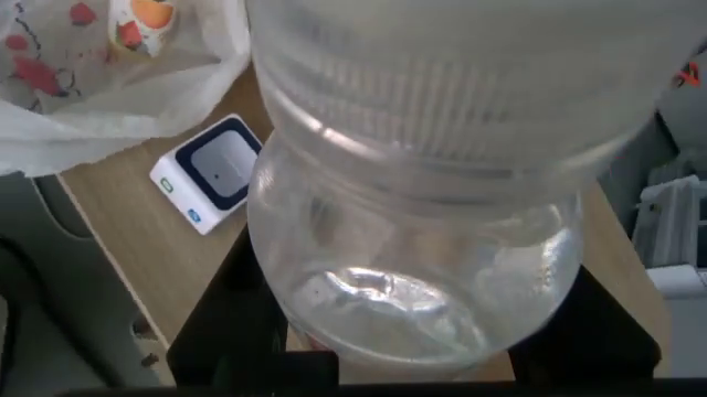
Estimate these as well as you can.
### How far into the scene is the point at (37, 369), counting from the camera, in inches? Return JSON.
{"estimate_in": 31.6}

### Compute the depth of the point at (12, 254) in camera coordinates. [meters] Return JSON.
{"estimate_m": 0.834}

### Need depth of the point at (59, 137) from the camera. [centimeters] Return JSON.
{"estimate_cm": 33.9}

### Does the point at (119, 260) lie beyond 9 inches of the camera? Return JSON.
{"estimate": true}

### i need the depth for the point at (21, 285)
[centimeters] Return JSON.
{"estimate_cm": 82.8}

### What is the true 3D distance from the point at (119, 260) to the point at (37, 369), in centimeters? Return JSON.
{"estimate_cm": 68.9}

